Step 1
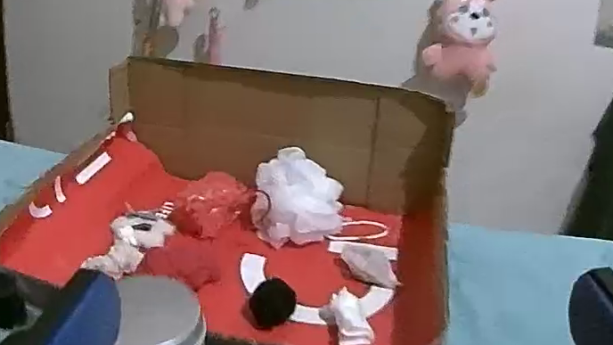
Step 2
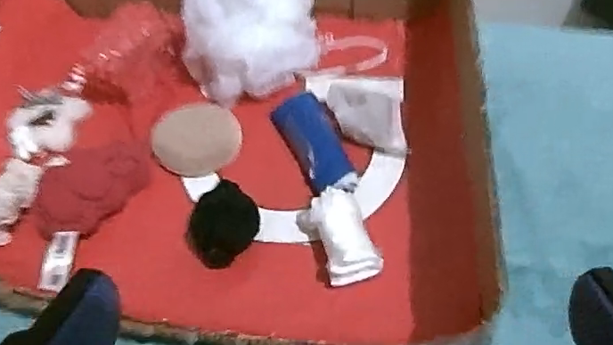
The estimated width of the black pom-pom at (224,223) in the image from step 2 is 4 centimeters.
